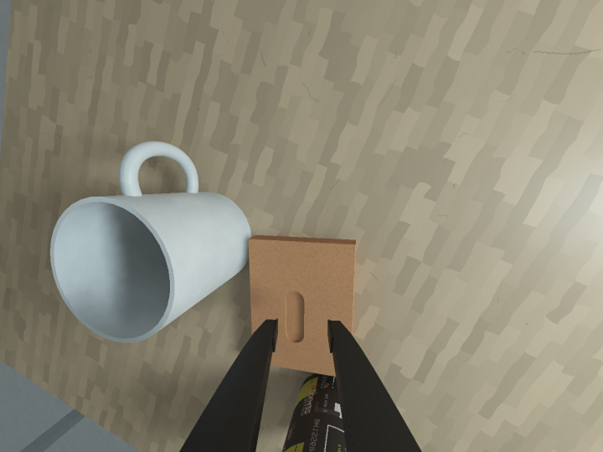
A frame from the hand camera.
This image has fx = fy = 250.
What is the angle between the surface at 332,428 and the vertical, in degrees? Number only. 0
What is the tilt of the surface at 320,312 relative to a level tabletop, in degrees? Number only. 0
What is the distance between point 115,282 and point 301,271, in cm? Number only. 14.3
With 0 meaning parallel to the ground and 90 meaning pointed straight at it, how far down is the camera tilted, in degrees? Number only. 74
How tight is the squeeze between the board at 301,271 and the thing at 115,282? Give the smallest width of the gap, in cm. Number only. 0.4
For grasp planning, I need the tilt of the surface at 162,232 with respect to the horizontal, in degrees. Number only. 89
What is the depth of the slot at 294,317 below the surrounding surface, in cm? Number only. 0.4
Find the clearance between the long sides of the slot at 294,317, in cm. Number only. 1.7
